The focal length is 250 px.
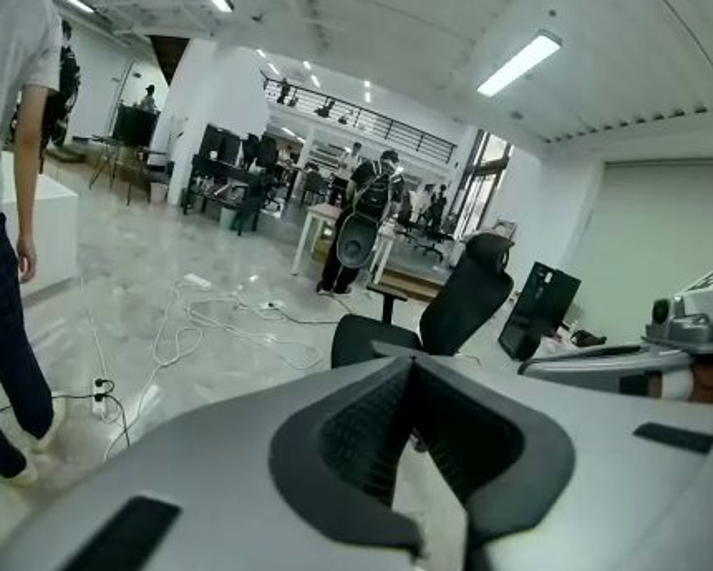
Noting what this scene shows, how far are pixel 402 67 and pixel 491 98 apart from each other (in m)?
1.317

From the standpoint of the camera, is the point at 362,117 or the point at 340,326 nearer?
the point at 340,326

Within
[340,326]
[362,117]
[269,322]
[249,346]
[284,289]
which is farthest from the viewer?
[362,117]

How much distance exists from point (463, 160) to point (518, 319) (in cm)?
402.4

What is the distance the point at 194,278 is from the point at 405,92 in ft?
11.276

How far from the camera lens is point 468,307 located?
107.5 cm

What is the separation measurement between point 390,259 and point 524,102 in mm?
2942

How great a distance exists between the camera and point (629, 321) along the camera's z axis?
1595 millimetres

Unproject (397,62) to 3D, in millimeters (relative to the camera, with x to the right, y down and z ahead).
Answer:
(415, -2905, 2463)

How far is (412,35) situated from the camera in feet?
5.915

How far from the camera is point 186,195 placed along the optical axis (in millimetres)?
3265

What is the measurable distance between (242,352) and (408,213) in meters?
4.811

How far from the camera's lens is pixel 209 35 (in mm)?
2624

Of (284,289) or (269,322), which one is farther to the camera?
(284,289)

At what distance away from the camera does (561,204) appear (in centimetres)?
256.4

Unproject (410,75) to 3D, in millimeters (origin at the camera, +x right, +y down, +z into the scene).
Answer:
(646, -2908, 2679)

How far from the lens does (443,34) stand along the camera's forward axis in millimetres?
1592

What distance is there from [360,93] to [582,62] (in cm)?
470.0

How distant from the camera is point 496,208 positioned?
4245 millimetres

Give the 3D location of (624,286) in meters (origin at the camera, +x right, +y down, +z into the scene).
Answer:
(2.652, 0.155, 1.691)

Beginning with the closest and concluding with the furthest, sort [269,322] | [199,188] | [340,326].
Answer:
[340,326]
[269,322]
[199,188]

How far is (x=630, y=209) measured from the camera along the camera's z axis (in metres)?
1.624

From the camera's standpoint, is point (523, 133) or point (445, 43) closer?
point (445, 43)
